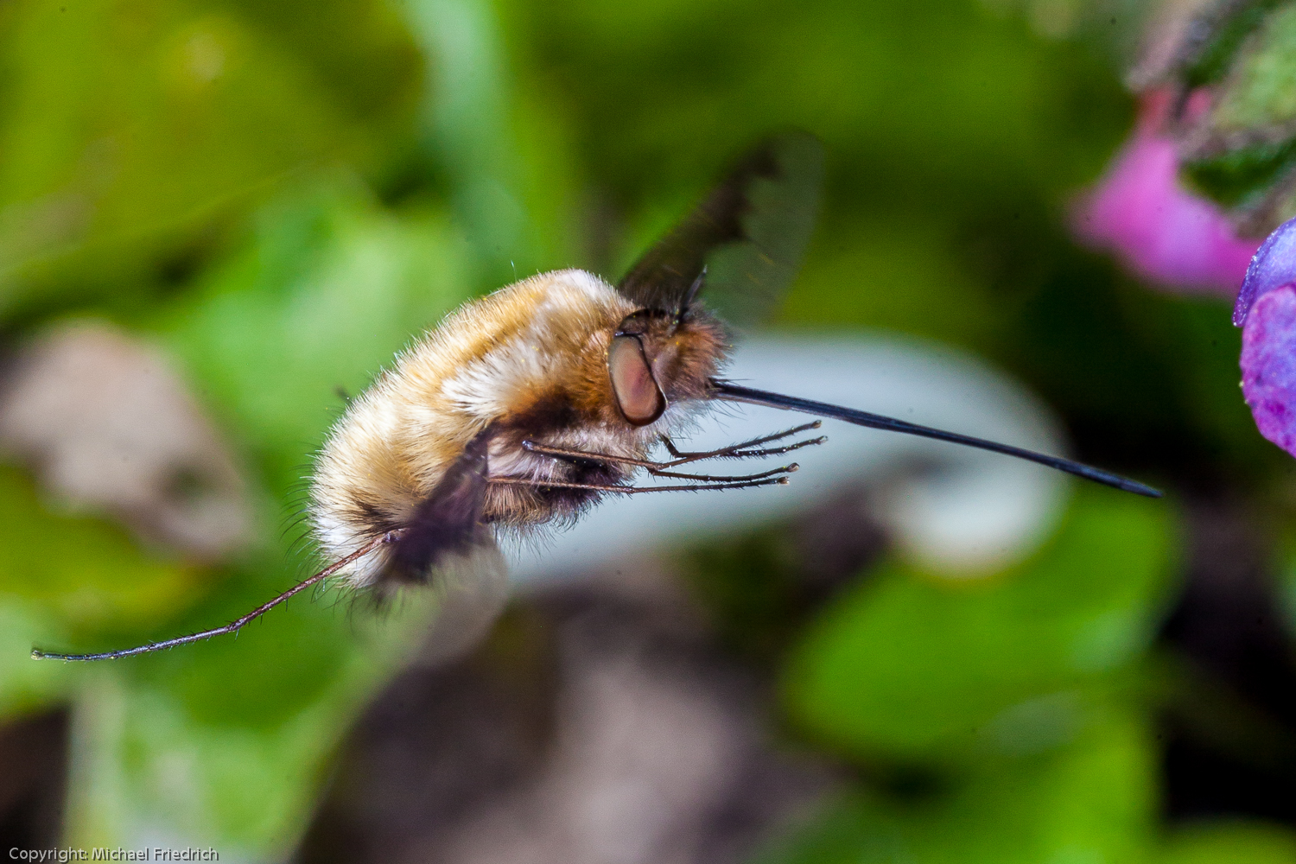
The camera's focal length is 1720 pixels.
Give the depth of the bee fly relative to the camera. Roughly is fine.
The distance between the lens and the bee fly is 3 cm.
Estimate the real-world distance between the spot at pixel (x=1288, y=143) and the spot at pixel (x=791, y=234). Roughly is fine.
Measured in 3D, the distance from the spot at pixel (x=1288, y=143) to the spot at pixel (x=791, y=234) is 1 cm.
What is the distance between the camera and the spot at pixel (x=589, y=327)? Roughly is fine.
The camera's distance to the spot at pixel (x=589, y=327) comes out to 3 cm.
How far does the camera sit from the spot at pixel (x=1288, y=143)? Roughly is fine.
Seen from the camera, the spot at pixel (x=1288, y=143) lies at a depth of 4 cm.
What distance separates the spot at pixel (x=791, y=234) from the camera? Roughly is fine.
The z-distance from the camera to the spot at pixel (x=791, y=234) is 4 cm.
